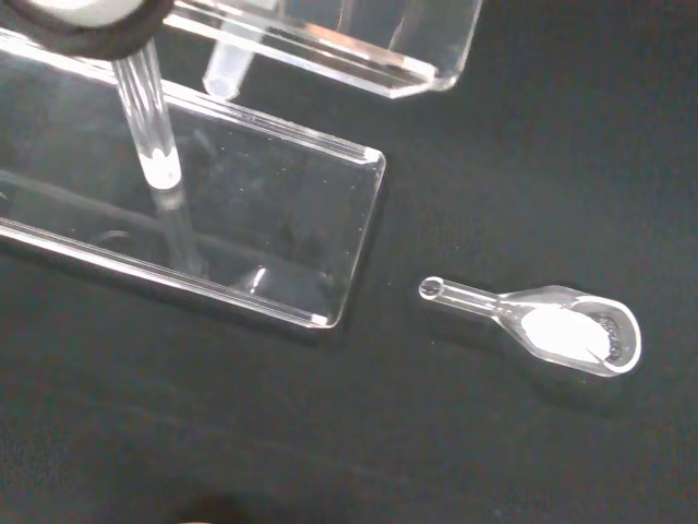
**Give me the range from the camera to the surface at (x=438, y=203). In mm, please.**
Roughly 335 mm

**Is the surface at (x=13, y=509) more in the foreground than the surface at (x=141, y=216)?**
Yep

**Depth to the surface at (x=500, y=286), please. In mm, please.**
Roughly 325 mm

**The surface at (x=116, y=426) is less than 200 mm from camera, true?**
Nope

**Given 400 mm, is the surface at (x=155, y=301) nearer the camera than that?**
Yep

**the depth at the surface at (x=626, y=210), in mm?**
Roughly 350 mm

